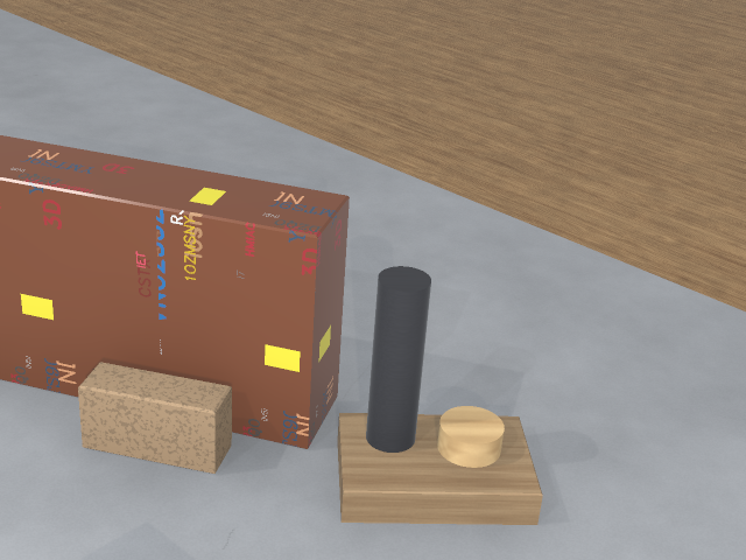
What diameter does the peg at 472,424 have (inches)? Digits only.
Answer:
0.9
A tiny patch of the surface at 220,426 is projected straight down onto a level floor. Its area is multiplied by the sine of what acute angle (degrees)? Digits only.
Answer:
0
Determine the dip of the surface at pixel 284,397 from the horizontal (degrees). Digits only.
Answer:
90
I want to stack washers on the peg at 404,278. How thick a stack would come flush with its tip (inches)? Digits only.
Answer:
2.6
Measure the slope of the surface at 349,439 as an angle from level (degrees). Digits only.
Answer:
0
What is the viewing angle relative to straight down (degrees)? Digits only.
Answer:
62
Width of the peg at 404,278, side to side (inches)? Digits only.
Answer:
0.7
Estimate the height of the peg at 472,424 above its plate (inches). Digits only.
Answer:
0.4
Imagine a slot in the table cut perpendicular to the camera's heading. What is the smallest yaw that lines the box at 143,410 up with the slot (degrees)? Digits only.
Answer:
13
